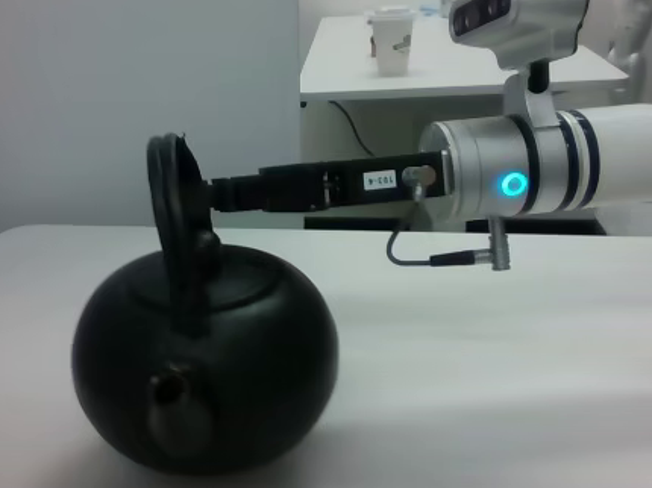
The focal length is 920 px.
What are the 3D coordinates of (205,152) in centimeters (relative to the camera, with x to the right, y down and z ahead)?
(-11.1, -8.5, 84.8)

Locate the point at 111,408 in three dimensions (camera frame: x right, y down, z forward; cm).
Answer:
(-9.5, 7.3, 40.6)

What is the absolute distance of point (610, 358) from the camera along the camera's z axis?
0.583m

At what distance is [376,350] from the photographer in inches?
23.50

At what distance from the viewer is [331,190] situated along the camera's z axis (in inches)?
18.58

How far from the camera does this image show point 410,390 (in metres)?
0.551

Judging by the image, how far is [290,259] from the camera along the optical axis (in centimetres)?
74.8

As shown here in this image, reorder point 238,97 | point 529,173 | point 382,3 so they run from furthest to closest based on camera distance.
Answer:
point 382,3, point 238,97, point 529,173

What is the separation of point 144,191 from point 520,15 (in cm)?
48.4

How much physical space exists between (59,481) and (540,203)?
0.284 meters

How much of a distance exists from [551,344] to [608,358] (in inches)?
1.40

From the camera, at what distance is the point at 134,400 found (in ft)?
1.311

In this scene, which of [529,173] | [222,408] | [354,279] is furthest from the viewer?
[354,279]

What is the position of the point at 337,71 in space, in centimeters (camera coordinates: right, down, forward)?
(2.3, -35.7, 191.3)

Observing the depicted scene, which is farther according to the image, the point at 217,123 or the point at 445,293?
the point at 217,123

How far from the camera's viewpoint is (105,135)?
2.728ft

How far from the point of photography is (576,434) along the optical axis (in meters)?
0.505

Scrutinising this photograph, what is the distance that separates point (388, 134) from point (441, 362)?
1.395 metres

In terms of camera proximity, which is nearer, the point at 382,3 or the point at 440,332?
the point at 440,332

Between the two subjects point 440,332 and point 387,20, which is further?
point 387,20

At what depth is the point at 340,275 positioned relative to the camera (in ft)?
2.347

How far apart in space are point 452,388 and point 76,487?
222 millimetres

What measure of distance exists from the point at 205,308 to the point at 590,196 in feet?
0.682
